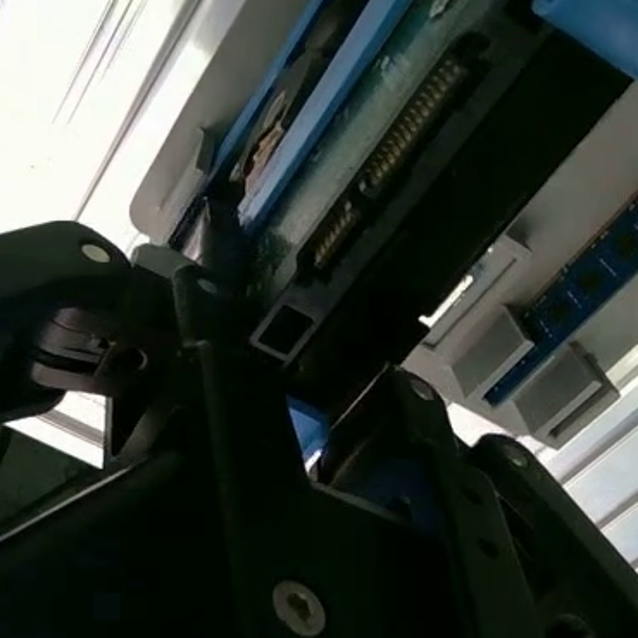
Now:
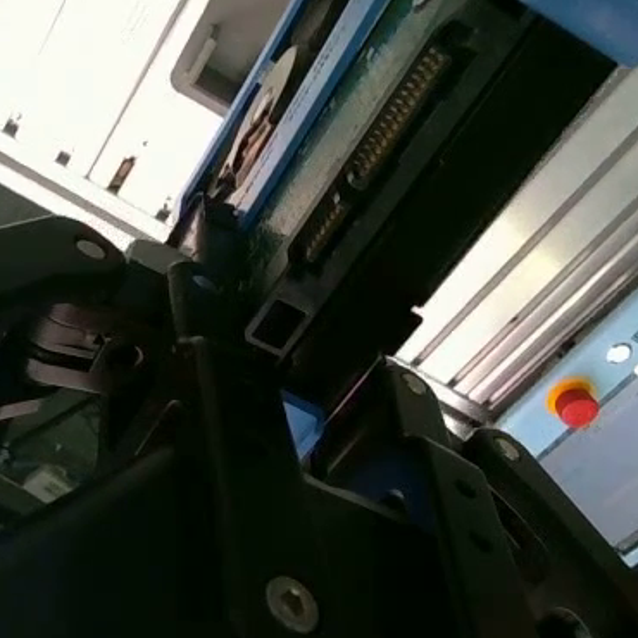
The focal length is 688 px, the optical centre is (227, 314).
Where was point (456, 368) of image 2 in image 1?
hidden
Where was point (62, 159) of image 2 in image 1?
out of view
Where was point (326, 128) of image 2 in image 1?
moved
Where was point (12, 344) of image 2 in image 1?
on the gripper
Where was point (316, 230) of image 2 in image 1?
moved
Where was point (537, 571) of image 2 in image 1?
on the gripper
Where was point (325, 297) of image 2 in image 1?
moved
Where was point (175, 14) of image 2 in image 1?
[135, 109]
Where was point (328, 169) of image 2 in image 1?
moved
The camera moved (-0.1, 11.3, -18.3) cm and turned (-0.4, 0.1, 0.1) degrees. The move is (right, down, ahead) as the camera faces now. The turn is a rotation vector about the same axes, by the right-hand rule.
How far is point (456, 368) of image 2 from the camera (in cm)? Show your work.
Same point in image 1: hidden, so can't triangulate
Depth by eye ~ 56.7 cm
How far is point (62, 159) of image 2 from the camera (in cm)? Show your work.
Same point in image 1: out of view, so can't triangulate
Depth by eye ~ 48.5 cm
